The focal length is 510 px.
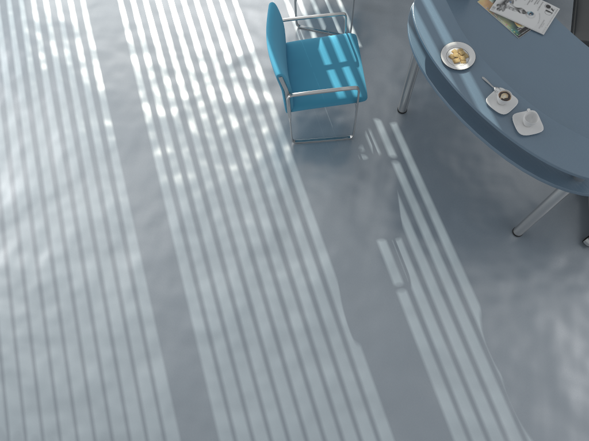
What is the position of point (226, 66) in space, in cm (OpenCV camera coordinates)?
(-47, -107, 352)

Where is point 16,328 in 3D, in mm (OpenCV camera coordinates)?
(-1599, 620, 2933)

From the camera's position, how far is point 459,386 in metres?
2.72

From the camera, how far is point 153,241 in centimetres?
309

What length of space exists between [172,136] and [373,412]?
2.09m

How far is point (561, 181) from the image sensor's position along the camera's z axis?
230cm

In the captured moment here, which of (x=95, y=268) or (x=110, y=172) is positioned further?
(x=110, y=172)

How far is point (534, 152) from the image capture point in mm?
2197

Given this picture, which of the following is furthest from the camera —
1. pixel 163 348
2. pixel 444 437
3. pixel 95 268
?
pixel 95 268

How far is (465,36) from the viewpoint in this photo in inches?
95.7

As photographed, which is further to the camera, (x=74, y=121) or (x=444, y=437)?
(x=74, y=121)

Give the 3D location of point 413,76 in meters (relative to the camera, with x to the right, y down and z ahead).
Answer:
(0.69, -0.84, 2.96)

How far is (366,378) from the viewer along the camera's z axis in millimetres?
2754

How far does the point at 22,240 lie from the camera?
3125 mm

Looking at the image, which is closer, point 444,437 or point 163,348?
point 444,437

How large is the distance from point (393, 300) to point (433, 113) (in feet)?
4.18

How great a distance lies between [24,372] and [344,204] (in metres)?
2.06

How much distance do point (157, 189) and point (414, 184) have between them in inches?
63.0

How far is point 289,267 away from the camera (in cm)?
299

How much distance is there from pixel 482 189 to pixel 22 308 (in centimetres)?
283

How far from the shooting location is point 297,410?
2713mm

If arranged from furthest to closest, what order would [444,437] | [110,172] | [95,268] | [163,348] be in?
[110,172]
[95,268]
[163,348]
[444,437]

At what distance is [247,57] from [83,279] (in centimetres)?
183
